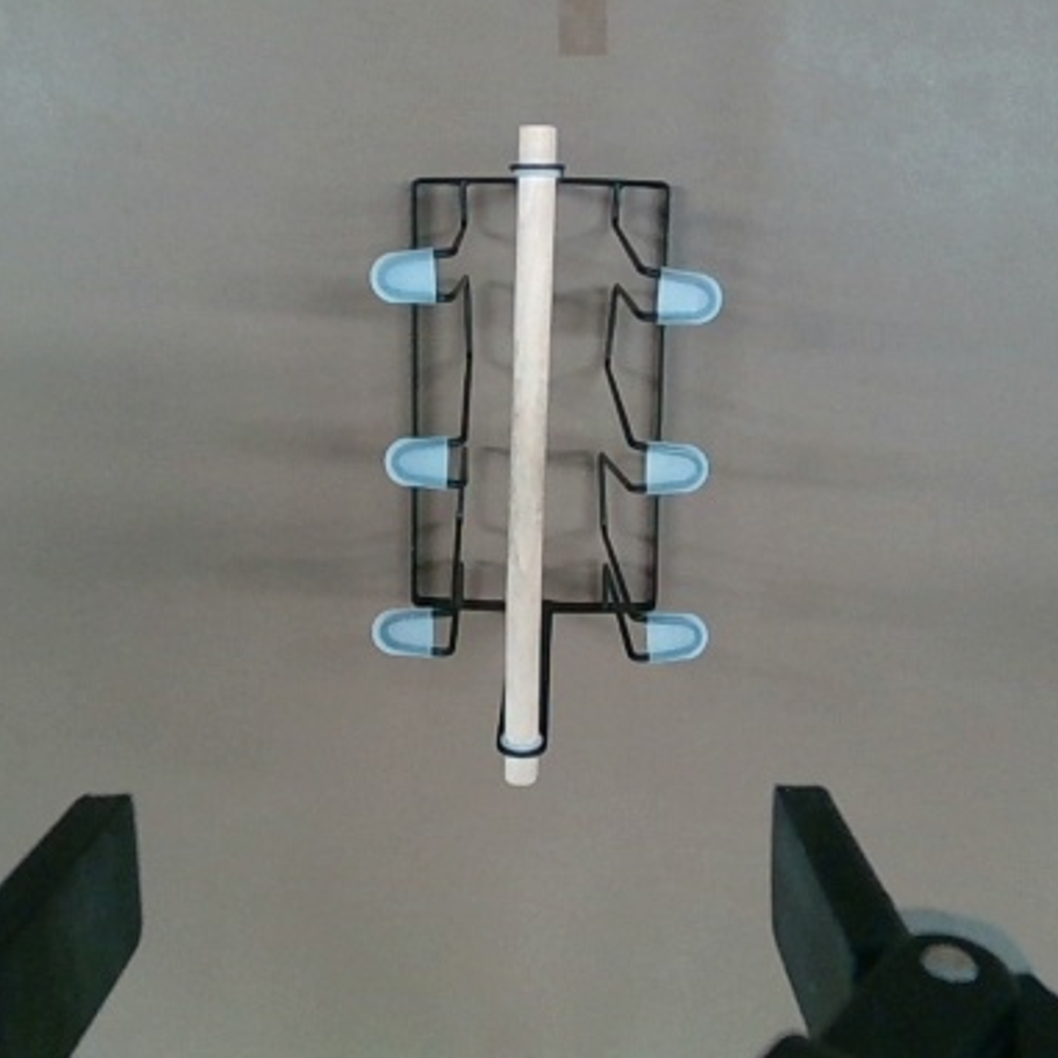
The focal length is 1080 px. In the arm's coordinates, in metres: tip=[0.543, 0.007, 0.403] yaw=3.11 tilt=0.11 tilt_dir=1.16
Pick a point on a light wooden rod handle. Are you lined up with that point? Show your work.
Light wooden rod handle: at (526, 470)
Spot straight below the gripper: (526, 446)
Gap right in the picture: about 0.000 m
Gap up in the picture: about -0.009 m
Picture right, in the arm's axes = (cos(yaw), sin(yaw)) = (cos(3.11), sin(3.11)) = (-1.000, 0.032)
Picture up, in the arm's axes = (-sin(yaw), cos(yaw)) = (-0.032, -1.000)
Move = gap right * picture right + gap up * picture up = 0.000 * (-1.000, 0.032) + (-0.009) * (-0.032, -1.000) = (0.000, 0.009) m
New position = tip + move = (0.543, 0.007) + (0.000, 0.009) = (0.543, 0.016) m
Distance to move = sqrt(0.000^2 + 0.009^2) = 0.009 m
Lined up (within 0.02 m)? 0.009 < 0.02, so yes
